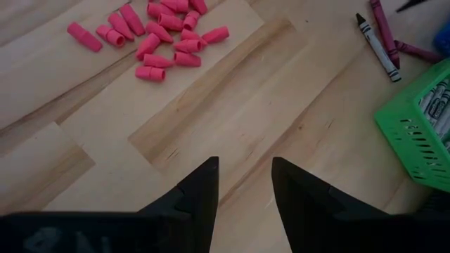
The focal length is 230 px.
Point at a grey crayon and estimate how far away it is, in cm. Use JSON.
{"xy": [366, 29], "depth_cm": 26.1}
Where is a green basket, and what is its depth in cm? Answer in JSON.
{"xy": [415, 140], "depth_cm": 21.7}
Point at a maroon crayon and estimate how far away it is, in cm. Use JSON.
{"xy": [388, 42], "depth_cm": 26.6}
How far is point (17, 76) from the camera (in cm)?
17.2
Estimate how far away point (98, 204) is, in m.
0.174
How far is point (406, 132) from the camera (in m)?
0.222
